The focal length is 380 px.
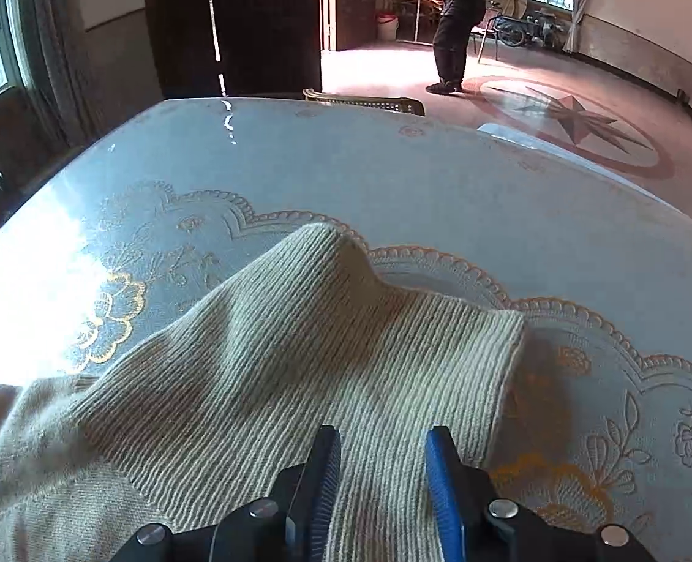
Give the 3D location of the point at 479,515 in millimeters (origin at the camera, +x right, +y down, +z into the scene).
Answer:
(28, 49, 65)

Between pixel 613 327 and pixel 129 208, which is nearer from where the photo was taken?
pixel 613 327

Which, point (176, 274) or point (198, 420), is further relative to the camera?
point (176, 274)

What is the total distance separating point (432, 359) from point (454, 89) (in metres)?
3.348

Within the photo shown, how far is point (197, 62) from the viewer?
8.811ft

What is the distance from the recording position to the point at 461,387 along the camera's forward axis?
13.3 cm

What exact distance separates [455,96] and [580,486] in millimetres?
3305

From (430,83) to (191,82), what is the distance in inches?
82.03

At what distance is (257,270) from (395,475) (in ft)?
0.343

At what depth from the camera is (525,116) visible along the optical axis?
2.610 metres

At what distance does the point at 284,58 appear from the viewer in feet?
9.177

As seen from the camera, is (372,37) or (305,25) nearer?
(305,25)

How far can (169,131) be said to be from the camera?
0.381 meters

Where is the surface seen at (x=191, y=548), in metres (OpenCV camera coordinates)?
(-0.034, 0.054, 0.059)

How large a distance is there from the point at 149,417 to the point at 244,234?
12.9 cm

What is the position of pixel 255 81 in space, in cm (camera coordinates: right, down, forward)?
(-85.9, -185.6, 305.0)

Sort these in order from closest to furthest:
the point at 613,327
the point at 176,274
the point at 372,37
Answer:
the point at 613,327, the point at 176,274, the point at 372,37

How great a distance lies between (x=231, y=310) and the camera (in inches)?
6.22

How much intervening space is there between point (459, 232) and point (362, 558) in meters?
0.182

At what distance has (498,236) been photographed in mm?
217

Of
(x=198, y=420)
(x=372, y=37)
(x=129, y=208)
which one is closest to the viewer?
(x=198, y=420)

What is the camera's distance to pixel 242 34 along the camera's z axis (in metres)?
2.699

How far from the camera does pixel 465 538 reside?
60 millimetres
